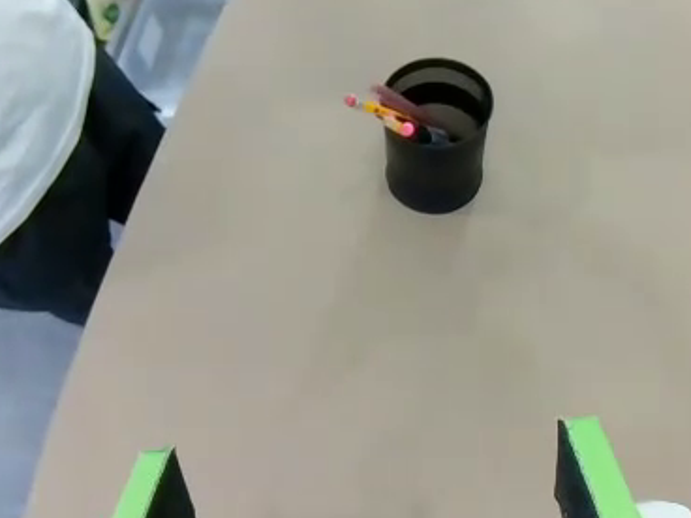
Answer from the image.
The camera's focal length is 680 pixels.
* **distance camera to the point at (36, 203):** 73.7 centimetres
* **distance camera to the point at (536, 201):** 55.1 centimetres
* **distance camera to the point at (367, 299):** 53.1 centimetres
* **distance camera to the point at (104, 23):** 182.7 centimetres
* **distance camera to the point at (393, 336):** 51.6 centimetres
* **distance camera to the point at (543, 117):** 58.6 centimetres
